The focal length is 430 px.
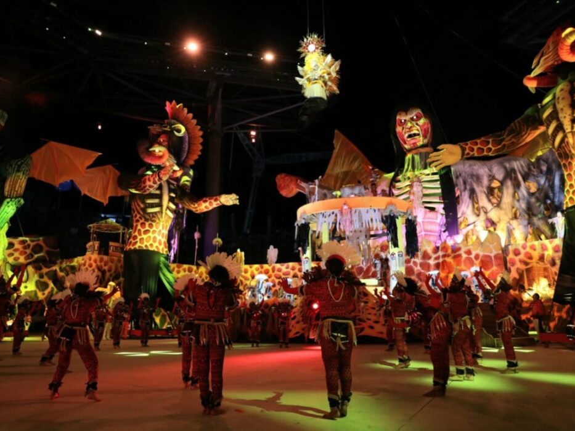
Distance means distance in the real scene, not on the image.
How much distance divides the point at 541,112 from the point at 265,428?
11285mm

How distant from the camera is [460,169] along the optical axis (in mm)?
18399

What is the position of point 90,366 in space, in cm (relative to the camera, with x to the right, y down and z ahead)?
(-228, 175, 494)

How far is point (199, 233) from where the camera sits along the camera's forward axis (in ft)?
75.1

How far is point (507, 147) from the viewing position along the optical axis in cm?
1257

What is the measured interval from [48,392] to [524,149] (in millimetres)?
15822

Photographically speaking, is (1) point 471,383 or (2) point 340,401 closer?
(2) point 340,401

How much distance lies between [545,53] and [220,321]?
1096 centimetres

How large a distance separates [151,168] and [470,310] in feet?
39.1

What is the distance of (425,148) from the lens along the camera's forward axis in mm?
17786

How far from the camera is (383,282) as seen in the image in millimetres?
13950

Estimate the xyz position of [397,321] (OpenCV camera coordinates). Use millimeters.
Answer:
(2031, 1960, 8061)

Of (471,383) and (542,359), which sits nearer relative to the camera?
(471,383)

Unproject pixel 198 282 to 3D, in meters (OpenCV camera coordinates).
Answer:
(-1.11, 0.84, 5.37)

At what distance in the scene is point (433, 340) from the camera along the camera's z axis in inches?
219

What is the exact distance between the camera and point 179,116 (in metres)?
15.7

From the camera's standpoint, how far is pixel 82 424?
381cm

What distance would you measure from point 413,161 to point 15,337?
14842mm

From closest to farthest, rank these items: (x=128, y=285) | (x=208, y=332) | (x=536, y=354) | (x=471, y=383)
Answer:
(x=208, y=332) < (x=471, y=383) < (x=536, y=354) < (x=128, y=285)

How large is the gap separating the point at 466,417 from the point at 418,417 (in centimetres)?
47

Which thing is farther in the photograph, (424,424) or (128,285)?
(128,285)

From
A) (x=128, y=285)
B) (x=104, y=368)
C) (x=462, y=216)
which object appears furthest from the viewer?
(x=462, y=216)

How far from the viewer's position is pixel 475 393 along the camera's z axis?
5.36 m
